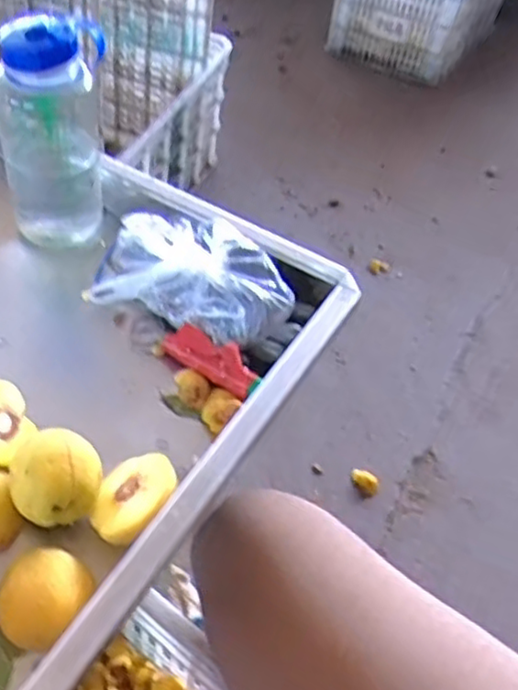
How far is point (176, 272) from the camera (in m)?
0.588
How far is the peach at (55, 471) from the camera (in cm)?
47.2
